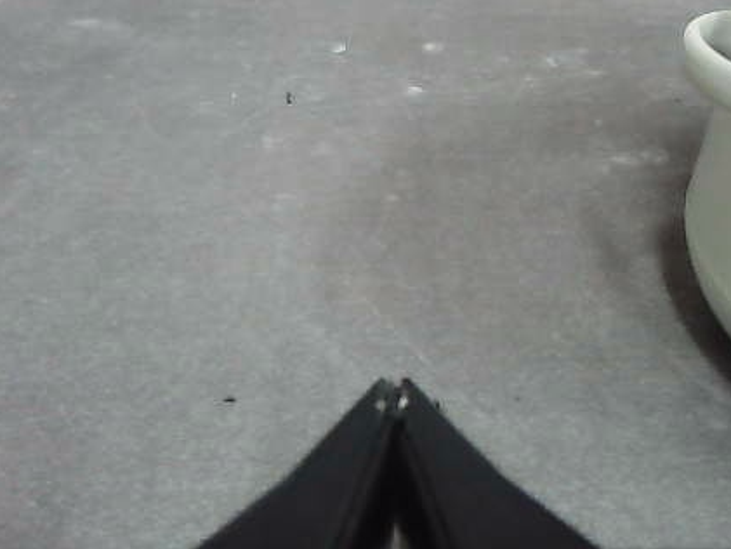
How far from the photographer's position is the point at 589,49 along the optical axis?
0.536 m

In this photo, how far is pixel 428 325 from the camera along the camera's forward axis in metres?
0.309

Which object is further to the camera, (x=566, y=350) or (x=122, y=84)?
(x=122, y=84)

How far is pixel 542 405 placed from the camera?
0.902 ft

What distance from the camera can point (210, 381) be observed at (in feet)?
0.938

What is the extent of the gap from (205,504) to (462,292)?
0.134m

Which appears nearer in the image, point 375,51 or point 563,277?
point 563,277

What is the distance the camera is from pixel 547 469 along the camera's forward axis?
25.3 cm

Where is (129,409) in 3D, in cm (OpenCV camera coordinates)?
(-8.1, 4.6, 27.6)

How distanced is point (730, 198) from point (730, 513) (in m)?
0.100

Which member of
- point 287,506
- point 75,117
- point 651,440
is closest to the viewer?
point 287,506

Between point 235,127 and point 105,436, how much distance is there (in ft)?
0.737

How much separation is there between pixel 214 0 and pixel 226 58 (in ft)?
0.404

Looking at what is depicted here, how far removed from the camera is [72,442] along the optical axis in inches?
10.42

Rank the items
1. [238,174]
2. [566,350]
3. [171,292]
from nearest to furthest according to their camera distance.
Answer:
[566,350] < [171,292] < [238,174]

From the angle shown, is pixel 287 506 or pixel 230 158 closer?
pixel 287 506

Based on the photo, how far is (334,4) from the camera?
0.612m

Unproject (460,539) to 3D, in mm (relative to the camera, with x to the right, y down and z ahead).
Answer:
(10, 27, 82)

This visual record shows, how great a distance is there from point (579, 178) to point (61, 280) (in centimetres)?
24.9

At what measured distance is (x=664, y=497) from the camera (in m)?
0.244

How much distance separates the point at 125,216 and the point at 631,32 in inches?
15.21

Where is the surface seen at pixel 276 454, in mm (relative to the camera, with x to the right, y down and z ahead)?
(-29, 58, 259)

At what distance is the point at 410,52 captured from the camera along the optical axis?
53.2 centimetres
